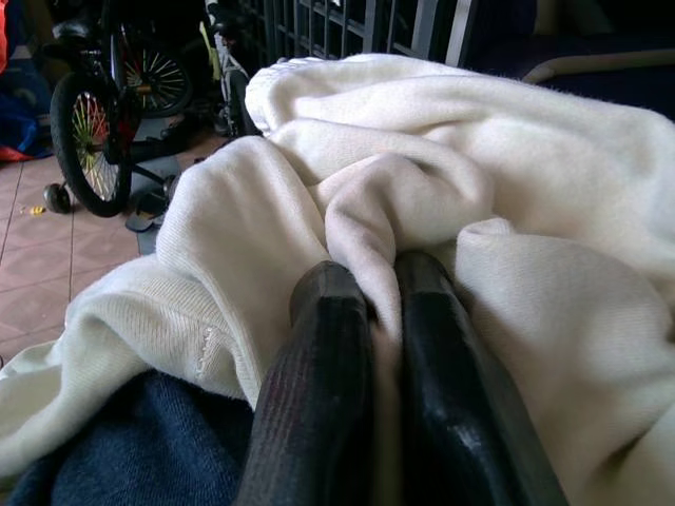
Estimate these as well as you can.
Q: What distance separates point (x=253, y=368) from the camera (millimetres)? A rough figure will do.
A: 82mm
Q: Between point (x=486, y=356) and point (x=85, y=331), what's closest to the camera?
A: Point (x=486, y=356)
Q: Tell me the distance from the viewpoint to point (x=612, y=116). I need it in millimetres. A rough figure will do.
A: 98mm
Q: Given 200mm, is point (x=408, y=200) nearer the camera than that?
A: Yes
